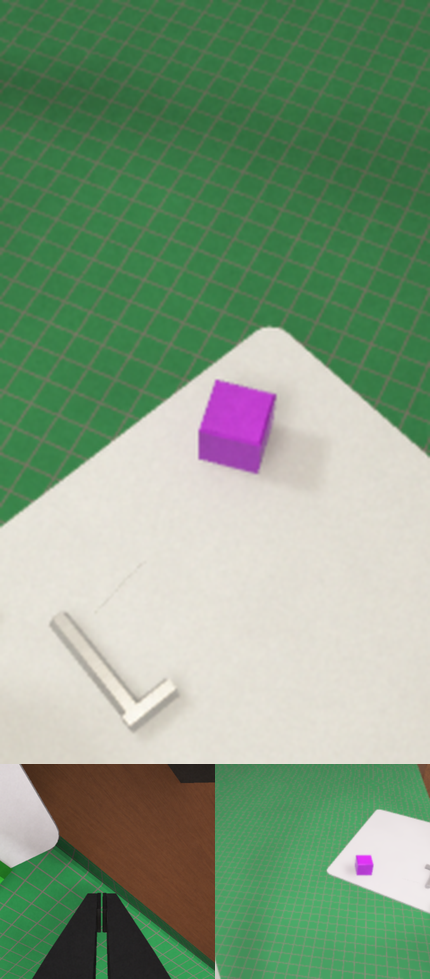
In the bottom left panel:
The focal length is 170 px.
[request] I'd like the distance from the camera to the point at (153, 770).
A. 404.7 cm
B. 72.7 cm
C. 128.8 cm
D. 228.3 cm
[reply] B
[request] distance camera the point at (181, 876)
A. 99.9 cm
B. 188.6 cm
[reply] A
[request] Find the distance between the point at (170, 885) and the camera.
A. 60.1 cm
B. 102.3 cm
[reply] B
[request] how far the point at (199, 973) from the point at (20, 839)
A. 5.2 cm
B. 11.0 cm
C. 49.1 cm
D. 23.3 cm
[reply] D
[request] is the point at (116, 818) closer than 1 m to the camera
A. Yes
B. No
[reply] A
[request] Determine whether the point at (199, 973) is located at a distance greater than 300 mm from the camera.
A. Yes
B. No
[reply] B
